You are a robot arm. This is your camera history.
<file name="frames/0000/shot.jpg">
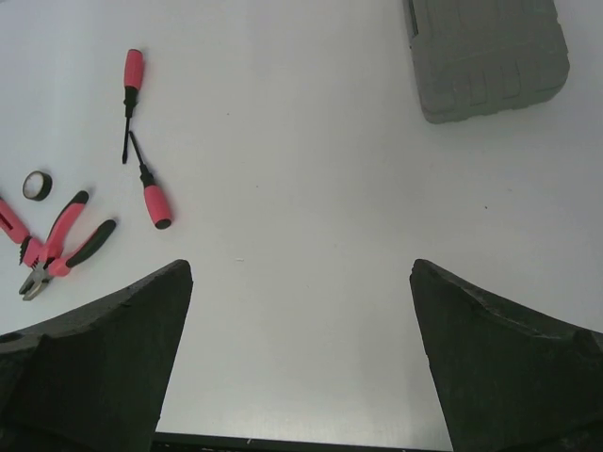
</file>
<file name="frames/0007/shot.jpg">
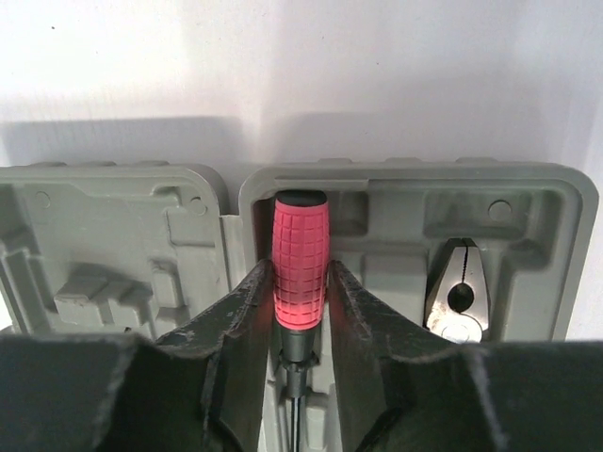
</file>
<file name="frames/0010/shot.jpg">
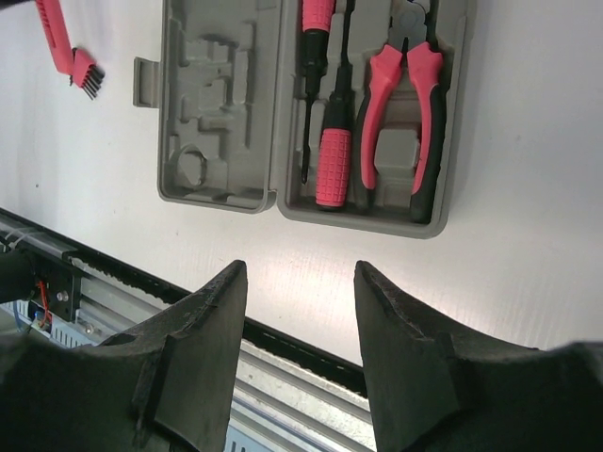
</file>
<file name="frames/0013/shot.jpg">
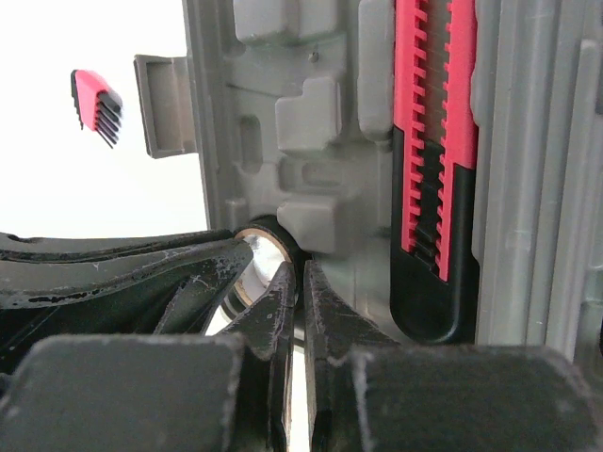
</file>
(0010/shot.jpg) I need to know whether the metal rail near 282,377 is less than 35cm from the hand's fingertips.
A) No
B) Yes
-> B) Yes
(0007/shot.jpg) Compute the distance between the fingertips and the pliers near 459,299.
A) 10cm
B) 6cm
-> B) 6cm
